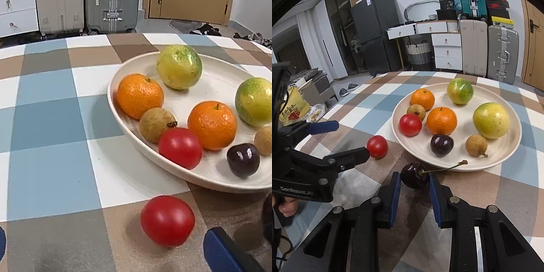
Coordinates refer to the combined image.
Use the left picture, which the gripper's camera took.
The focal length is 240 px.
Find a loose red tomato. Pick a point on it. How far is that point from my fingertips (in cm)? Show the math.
Where the fingertips would meet: at (103, 221), depth ≈ 13.1 cm
Loose red tomato: at (167, 221), depth ≈ 15.9 cm
Forward = object depth − fingertip depth = 15.9 − 13.1 = 2.8 cm
Right of the fingertips ≈ 4.5 cm
Down from the fingertips ≈ 0.9 cm
Total distance = √(forward² + right² + down²) = √(2.8² + 4.5² + 0.9²) = 5.4 cm
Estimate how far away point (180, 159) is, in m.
0.200
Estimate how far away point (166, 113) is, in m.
0.227
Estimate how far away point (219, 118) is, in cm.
21.4
